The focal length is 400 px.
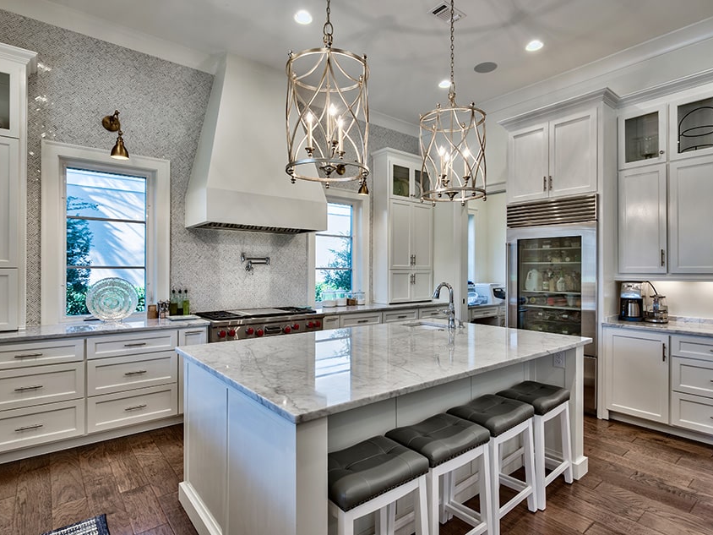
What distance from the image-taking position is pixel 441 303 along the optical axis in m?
5.56

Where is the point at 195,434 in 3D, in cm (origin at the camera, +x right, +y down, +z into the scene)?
(-86, 89, 215)

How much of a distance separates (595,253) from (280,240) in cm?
318

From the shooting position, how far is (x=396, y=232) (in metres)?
5.24

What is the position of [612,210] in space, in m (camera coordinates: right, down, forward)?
(2.39, -0.53, 3.68)

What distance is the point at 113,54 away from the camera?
3.56 m

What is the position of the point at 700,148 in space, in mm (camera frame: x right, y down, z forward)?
(2865, -991, 3257)

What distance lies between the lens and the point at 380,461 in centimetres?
154

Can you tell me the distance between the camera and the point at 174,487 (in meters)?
2.51

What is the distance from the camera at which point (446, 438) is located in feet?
5.71

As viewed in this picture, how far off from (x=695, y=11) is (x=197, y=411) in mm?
4699

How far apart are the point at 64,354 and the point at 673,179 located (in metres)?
5.05

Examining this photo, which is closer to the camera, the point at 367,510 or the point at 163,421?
the point at 367,510

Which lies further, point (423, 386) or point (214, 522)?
point (214, 522)

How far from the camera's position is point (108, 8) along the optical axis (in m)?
3.30

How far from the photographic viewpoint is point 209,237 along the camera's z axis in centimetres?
405

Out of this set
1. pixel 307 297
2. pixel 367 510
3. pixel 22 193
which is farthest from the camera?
pixel 307 297

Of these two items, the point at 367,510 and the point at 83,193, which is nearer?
the point at 367,510

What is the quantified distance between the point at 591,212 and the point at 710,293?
1217 millimetres

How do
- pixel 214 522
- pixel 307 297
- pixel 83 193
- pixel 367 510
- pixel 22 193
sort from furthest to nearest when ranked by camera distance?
pixel 307 297
pixel 83 193
pixel 22 193
pixel 214 522
pixel 367 510

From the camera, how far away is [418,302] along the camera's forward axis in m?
5.41

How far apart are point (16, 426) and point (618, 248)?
199 inches

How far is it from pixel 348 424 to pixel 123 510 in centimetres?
153
